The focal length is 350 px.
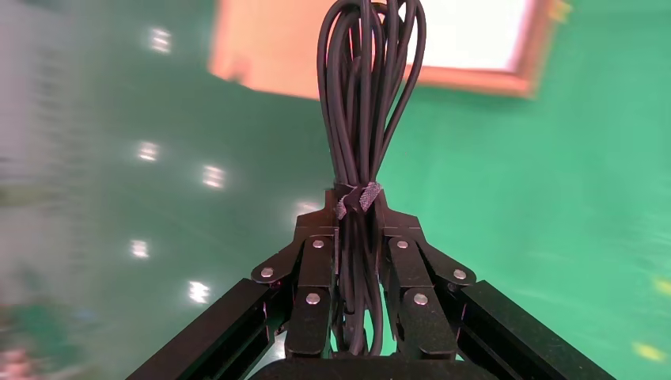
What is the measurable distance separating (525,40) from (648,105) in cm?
11.2

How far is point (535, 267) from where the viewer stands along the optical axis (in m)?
0.335

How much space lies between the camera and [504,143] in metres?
0.337

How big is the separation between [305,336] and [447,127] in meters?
0.323

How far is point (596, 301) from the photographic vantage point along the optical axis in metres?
0.312

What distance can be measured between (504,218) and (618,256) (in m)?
0.096

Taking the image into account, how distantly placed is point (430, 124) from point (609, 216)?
0.601ft

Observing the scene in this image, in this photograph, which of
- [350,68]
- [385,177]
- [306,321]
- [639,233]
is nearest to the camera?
[306,321]

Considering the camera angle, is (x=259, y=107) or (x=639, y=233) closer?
(x=639, y=233)

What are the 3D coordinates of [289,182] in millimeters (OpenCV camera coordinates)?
(-64, -16, 469)

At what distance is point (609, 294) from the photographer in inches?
12.07

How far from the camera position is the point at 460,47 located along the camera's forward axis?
345 millimetres

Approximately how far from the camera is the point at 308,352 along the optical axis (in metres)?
0.080

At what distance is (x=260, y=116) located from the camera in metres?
0.480

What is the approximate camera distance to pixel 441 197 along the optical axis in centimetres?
37.4

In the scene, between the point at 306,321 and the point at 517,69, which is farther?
the point at 517,69

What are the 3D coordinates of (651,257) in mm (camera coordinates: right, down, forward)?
(266, 54, 288)
